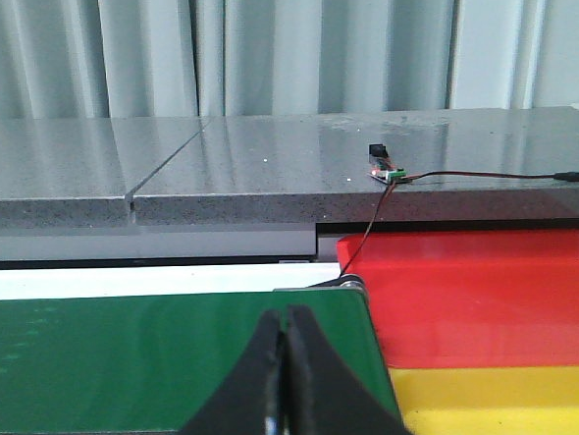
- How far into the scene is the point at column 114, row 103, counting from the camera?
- 1192 mm
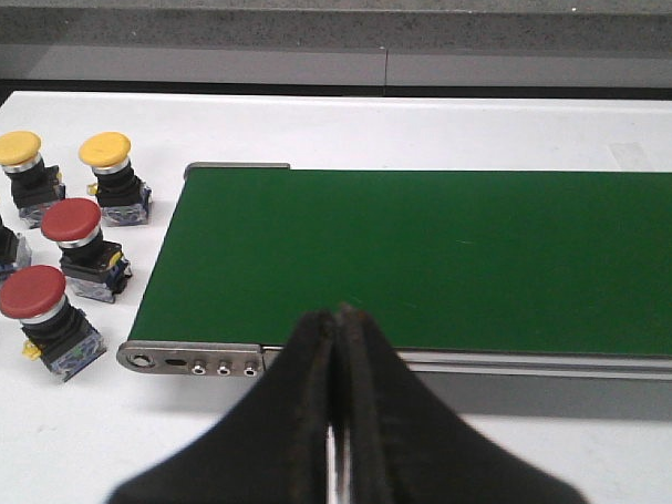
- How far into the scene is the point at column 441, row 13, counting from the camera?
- 502 mm
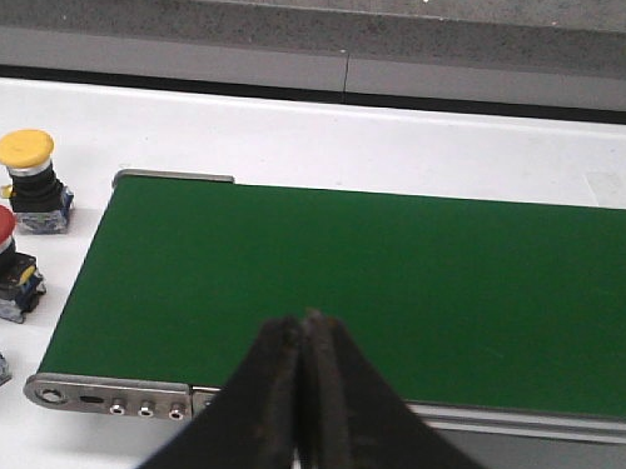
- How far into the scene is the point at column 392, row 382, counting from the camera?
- 309 mm
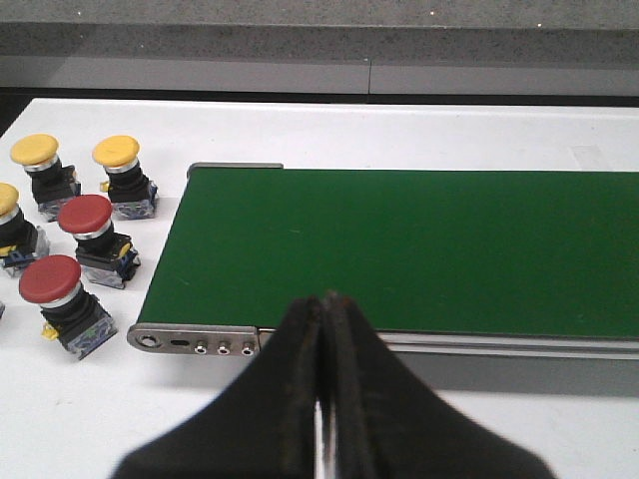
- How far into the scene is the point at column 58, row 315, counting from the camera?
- 332 mm
